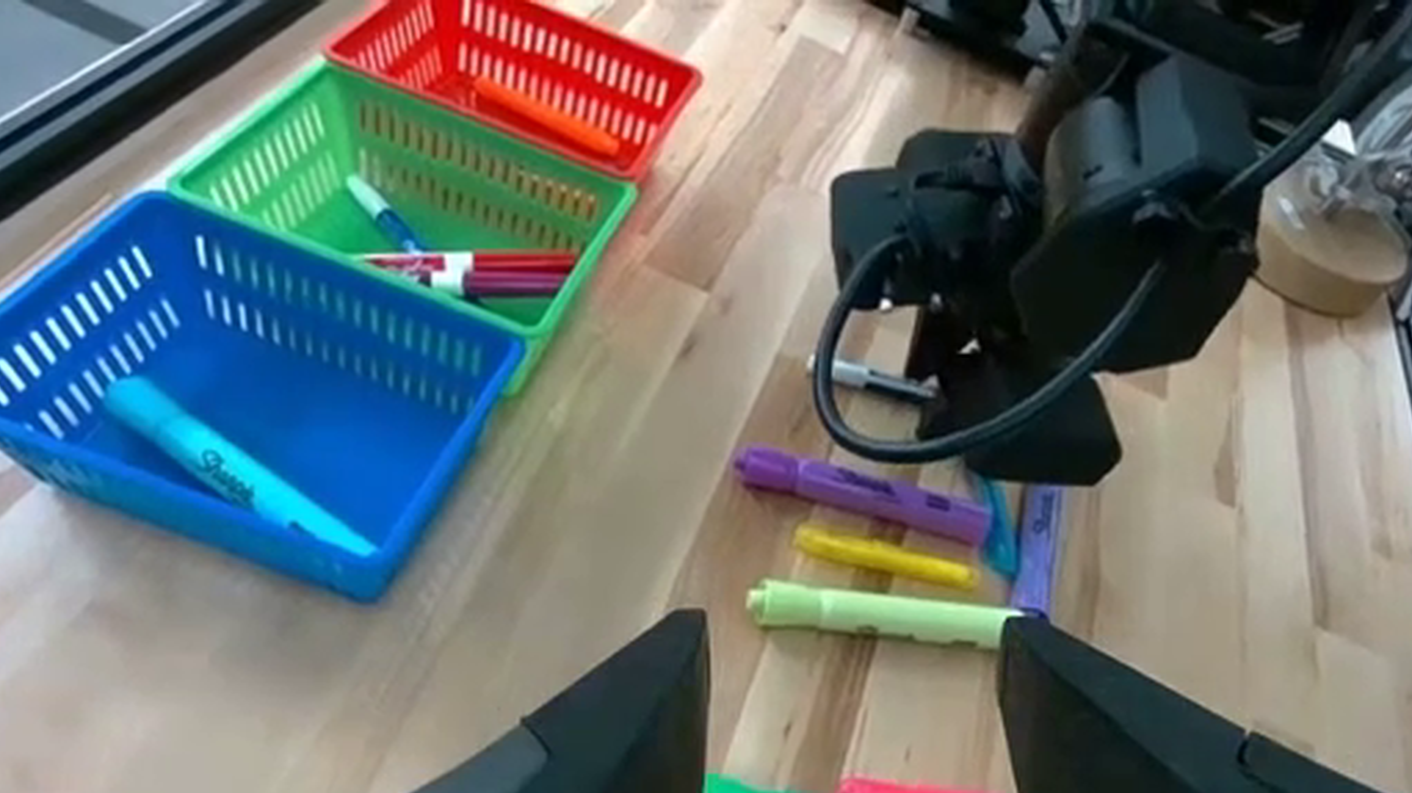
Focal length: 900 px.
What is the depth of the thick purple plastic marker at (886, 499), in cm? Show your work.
Actual span ≈ 12.0 cm
Edges: (737, 460), (988, 526)
Apparent span = √((988 − 737)² + (526 − 460)²) = 260 px
Depth = focal length × actual span / apparent span = 900 × 12.0 / 260 = 41.5 cm
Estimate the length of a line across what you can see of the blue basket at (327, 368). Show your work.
Actual span ≈ 15.6 cm
Edges: (6, 298), (460, 471)
Apparent span = √((460 − 6)² + (471 − 298)²) = 486 px
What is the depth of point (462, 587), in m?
0.343
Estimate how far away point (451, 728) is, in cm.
31.3
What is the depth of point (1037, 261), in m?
0.264
